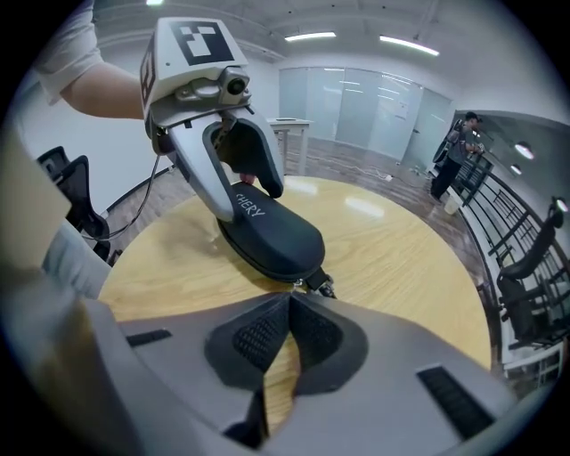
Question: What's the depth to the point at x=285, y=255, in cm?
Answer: 10.2 centimetres

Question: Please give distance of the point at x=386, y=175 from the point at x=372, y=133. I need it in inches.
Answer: 78.6 inches

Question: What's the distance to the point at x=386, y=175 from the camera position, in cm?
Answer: 214.0 centimetres

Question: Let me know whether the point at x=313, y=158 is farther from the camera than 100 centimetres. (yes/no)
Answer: yes

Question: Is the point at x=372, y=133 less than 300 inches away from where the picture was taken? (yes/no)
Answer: yes

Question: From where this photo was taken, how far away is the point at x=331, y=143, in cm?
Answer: 351.8 centimetres

